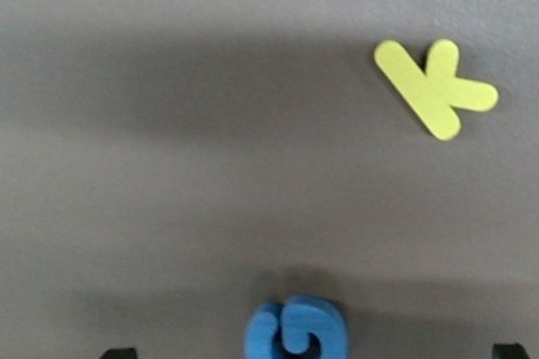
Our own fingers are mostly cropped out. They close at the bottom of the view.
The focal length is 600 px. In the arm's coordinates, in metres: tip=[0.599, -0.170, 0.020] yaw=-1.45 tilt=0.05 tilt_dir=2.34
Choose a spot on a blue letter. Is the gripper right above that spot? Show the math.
Blue letter: pixel (296, 345)
Spot straight below the gripper: (322, 323)
Error right in the image ~ -0.008 m
Error up in the image ~ -0.008 m
Image right, in the arm's axes = (cos(yaw), sin(yaw)) = (cos(-1.45), sin(-1.45)) = (0.121, -0.993)
Image up, in the arm's axes = (-sin(yaw), cos(yaw)) = (0.993, 0.121)
Move = error right * image right + error up * image up = -0.008 * (0.121, -0.993) + (-0.008) * (0.993, 0.121) = (-0.009, 0.007) m
New position = tip + move = (0.599, -0.170) + (-0.009, 0.007) = (0.590, -0.163) m
Distance to move = sqrt((-0.009)**2 + 0.007**2) = 0.011 m
Lined up (within 0.02 m)? 0.011 < 0.02, so yes
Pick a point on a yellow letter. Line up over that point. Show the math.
Yellow letter: pixel (436, 82)
Spot straight below the gripper: (322, 323)
Error right in the image ~ 0.034 m
Error up in the image ~ 0.073 m
Image right, in the arm's axes = (cos(yaw), sin(yaw)) = (cos(-1.45), sin(-1.45)) = (0.121, -0.993)
Image up, in the arm's axes = (-sin(yaw), cos(yaw)) = (0.993, 0.121)
Move = error right * image right + error up * image up = 0.034 * (0.121, -0.993) + 0.073 * (0.993, 0.121) = (0.077, -0.025) m
New position = tip + move = (0.599, -0.170) + (0.077, -0.025) = (0.676, -0.195) m
Distance to move = sqrt(0.077**2 + (-0.025)**2) = 0.081 m
Already lined up (within 0.02 m)? 0.081 >= 0.02, so no
